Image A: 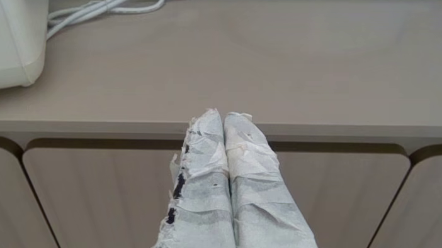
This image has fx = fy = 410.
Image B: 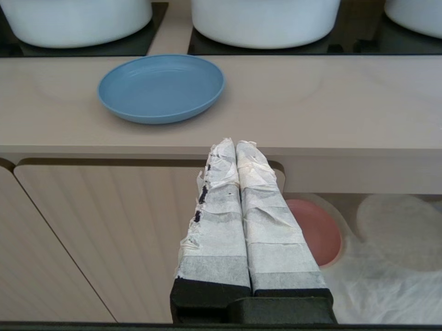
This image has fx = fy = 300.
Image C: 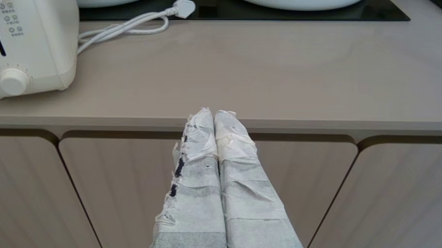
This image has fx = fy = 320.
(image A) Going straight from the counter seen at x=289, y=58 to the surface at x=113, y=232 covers 0.305 m.
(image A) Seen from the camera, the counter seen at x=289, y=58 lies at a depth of 0.487 m.
